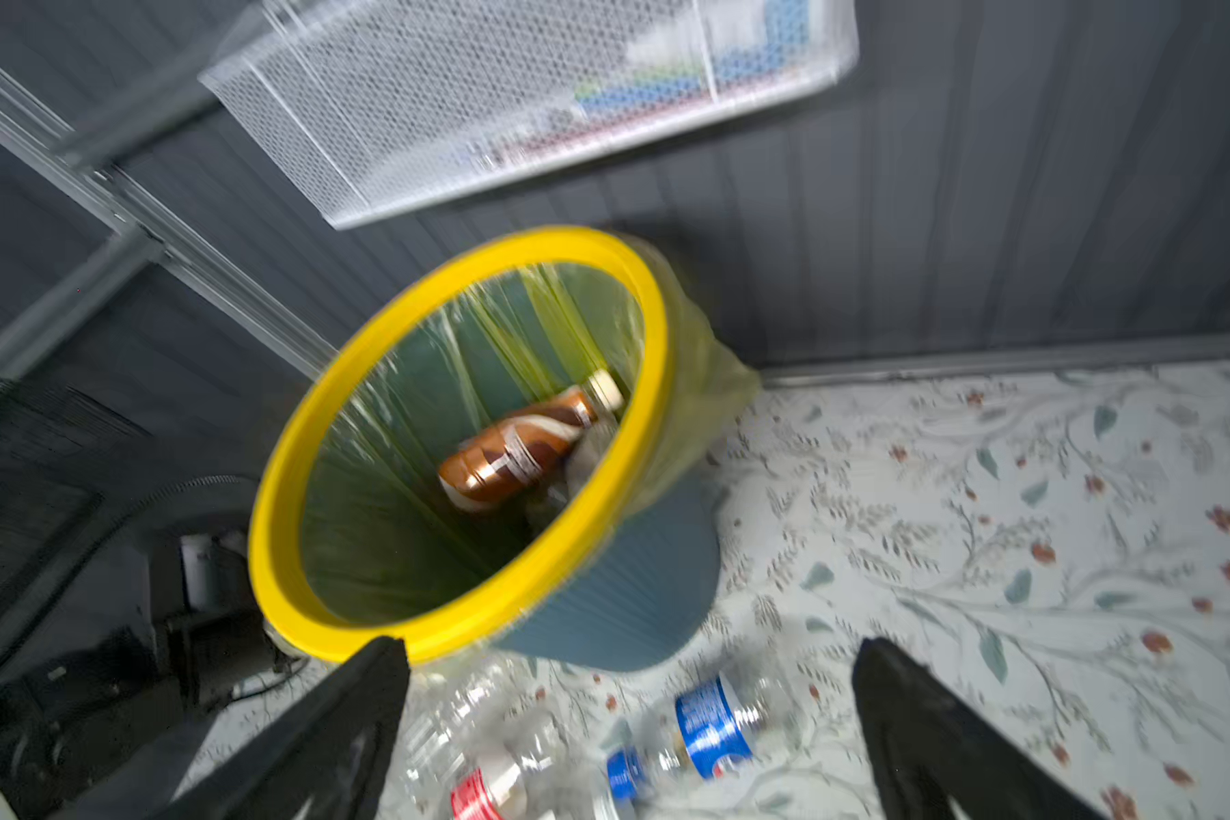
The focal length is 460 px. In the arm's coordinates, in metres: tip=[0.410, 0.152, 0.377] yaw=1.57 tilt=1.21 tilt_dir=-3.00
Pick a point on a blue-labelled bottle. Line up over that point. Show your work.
Blue-labelled bottle: pixel (726, 724)
Going straight down, the gripper lands at: (795, 780)
Error right in the image ≈ -0.037 m
Error up in the image ≈ 0.029 m
Image right, in the arm's axes = (cos(yaw), sin(yaw)) = (cos(1.57), sin(1.57)) = (0.001, 1.000)
Image up, in the arm's axes = (-sin(yaw), cos(yaw)) = (-1.000, 0.001)
Move = error right × image right + error up × image up = -0.037 × (0.001, 1.000) + 0.029 × (-1.000, 0.001) = (-0.029, -0.037) m
New position = tip + move = (0.410, 0.152) + (-0.029, -0.037) = (0.381, 0.115) m
Distance to move = √((-0.029)² + (-0.037)²) = 0.047 m
Lined up before the move (within 0.02 m)? 0.047 ≥ 0.02, so no
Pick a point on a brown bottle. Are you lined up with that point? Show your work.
Brown bottle: pixel (521, 448)
Going straight down, the gripper lands at: (795, 780)
Error right in the image ≈ -0.156 m
Error up in the image ≈ 0.200 m
Image right, in the arm's axes = (cos(yaw), sin(yaw)) = (cos(1.57), sin(1.57)) = (0.001, 1.000)
Image up, in the arm's axes = (-sin(yaw), cos(yaw)) = (-1.000, 0.001)
Move = error right × image right + error up × image up = -0.156 × (0.001, 1.000) + 0.200 × (-1.000, 0.001) = (-0.200, -0.156) m
New position = tip + move = (0.410, 0.152) + (-0.200, -0.156) = (0.210, -0.004) m
Distance to move = √((-0.200)² + (-0.156)²) = 0.254 m
Lined up (within 0.02 m)? 0.254 ≥ 0.02, so no
